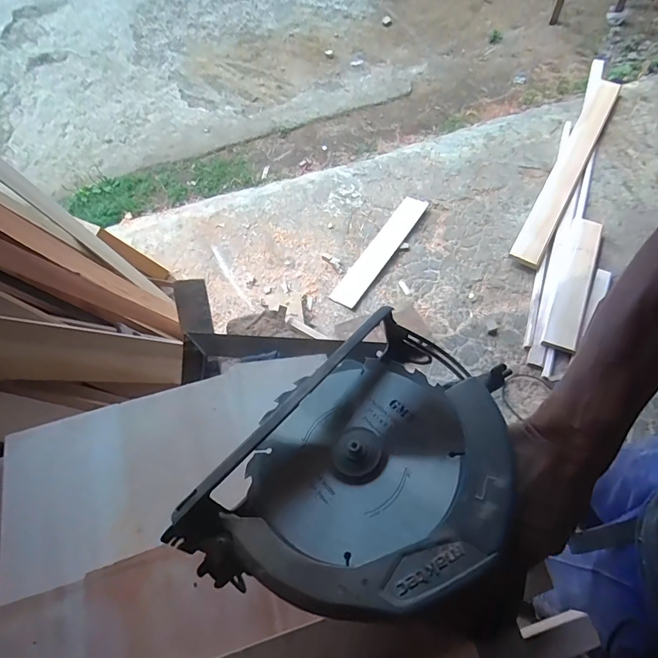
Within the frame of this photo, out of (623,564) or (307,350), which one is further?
(307,350)

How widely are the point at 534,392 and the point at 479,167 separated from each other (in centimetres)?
104.4

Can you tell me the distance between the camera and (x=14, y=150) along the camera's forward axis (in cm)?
227.4

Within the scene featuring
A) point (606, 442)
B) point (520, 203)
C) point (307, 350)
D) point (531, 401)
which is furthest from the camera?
point (520, 203)

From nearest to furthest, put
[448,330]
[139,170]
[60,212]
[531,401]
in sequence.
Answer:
1. [60,212]
2. [531,401]
3. [448,330]
4. [139,170]

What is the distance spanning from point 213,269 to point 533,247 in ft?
4.13

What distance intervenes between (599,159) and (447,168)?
2.230 ft

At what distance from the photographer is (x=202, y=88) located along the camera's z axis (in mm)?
2460

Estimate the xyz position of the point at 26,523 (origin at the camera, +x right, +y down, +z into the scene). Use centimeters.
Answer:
(-37.8, 24.4, 54.3)

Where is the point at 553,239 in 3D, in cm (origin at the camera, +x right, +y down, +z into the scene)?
(87.8, -35.1, 157.2)

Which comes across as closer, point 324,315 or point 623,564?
point 623,564

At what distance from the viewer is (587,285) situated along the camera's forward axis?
150.6 cm

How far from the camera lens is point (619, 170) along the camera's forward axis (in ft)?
5.78

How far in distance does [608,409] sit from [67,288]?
1.03 meters

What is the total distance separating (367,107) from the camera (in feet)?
7.26

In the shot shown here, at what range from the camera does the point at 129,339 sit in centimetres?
89.8

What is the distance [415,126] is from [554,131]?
2.176 feet

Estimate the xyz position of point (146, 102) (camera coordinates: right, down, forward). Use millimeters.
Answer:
(-1012, -1260, 2398)

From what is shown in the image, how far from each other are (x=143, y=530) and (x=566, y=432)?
0.50 meters

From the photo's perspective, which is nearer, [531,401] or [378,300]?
[531,401]

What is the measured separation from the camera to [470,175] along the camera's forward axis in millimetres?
1816

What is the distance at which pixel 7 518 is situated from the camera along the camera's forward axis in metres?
0.55

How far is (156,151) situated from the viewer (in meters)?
2.21
